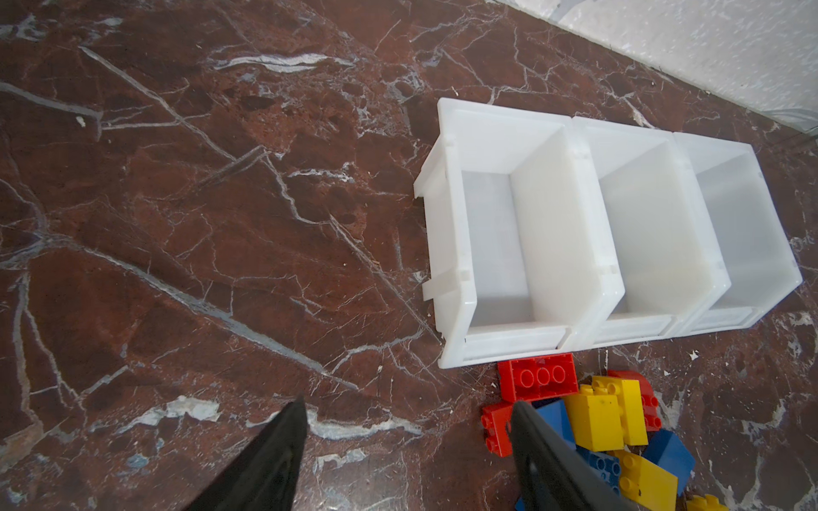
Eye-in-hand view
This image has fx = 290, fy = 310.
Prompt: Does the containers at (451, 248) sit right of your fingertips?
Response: Yes.

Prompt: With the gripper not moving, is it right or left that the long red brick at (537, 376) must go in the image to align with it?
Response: left

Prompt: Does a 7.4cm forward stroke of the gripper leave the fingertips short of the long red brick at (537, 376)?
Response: Yes.

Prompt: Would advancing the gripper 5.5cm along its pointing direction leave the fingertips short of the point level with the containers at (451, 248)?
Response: Yes.

